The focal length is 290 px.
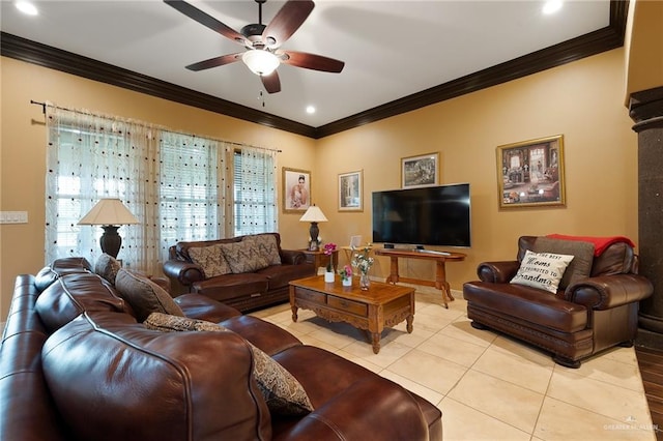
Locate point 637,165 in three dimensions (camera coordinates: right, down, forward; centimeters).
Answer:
(287, -52, 271)

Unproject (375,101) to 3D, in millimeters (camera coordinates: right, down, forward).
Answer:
(700, -1886, 4594)

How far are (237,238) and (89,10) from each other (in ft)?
9.20

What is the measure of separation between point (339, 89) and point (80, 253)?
3.74 meters

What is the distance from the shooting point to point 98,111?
3383 mm

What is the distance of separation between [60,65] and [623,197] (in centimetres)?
603

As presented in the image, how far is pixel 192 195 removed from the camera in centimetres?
411

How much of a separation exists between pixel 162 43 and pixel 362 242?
3841mm

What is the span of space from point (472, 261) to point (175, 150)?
14.2ft

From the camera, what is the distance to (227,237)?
4438mm

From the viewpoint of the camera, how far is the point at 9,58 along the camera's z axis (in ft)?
9.45

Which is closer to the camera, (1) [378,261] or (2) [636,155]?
(2) [636,155]

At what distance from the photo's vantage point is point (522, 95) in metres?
3.46

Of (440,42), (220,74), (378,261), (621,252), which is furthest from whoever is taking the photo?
(378,261)

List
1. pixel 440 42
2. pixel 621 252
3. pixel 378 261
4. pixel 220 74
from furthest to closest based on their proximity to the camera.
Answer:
pixel 378 261, pixel 220 74, pixel 440 42, pixel 621 252

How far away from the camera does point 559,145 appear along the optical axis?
3.20 metres

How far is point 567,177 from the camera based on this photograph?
3176 mm

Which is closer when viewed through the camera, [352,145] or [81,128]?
[81,128]

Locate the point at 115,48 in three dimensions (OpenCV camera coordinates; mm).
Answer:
(-2296, -1834, 3072)

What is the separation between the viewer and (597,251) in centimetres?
259

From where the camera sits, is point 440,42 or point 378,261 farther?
point 378,261

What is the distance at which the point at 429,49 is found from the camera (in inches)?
124

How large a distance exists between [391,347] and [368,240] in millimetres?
2615
